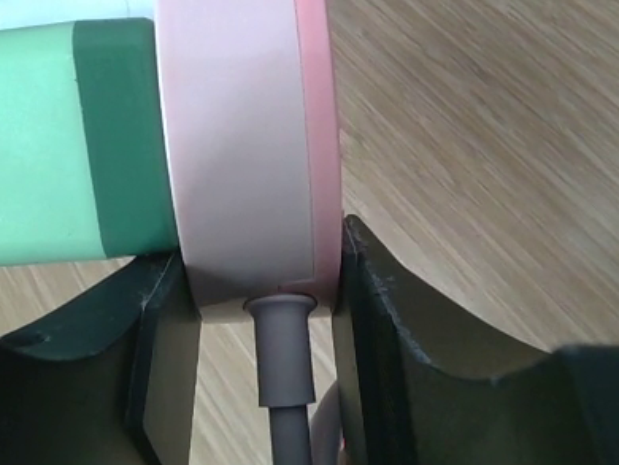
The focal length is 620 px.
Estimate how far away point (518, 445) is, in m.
0.039
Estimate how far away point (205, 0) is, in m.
0.097
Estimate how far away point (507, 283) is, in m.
0.261
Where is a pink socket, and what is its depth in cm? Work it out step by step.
Pixel: (242, 30)
Edges: (163, 102), (332, 86)
Size in pixels = √((332 − 163)² + (102 − 86)²) = 170 px
True size ≈ 2.7 cm
Distance from the camera = focal length × true size / size in pixels = 620 × 2.7 / 170 = 9.8 cm
